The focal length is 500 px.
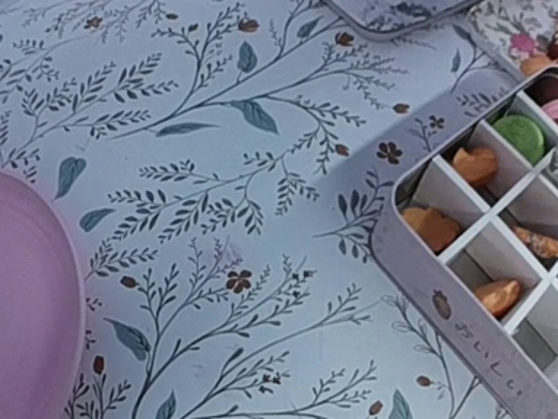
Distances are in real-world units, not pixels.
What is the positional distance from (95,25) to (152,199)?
0.567 feet

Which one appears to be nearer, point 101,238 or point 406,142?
point 101,238

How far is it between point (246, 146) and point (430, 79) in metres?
0.146

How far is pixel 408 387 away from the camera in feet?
0.825

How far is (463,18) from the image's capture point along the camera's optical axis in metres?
0.379

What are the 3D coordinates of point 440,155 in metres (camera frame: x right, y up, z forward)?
(0.088, 0.030, 0.262)

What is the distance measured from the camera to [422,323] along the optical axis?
10.52 inches

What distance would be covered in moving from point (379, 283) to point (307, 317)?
46 mm

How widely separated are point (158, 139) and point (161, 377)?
0.151m

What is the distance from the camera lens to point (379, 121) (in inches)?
12.91

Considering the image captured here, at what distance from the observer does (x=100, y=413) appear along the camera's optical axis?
0.795 ft

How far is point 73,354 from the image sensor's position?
24.0 cm

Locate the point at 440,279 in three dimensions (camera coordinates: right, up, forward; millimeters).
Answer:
(78, -34, 229)

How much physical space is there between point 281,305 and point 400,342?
2.74 inches

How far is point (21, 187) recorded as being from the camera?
274 millimetres

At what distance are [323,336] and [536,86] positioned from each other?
0.216 metres

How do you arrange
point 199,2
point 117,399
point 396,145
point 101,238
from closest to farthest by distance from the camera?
point 117,399
point 101,238
point 396,145
point 199,2

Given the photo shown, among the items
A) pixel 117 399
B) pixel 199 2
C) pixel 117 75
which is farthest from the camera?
pixel 199 2

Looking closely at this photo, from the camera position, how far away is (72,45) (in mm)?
358

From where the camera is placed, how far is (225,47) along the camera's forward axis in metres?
0.355

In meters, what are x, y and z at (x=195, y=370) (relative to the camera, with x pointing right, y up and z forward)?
(-0.046, -0.085, 0.255)

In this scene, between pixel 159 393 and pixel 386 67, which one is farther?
pixel 386 67
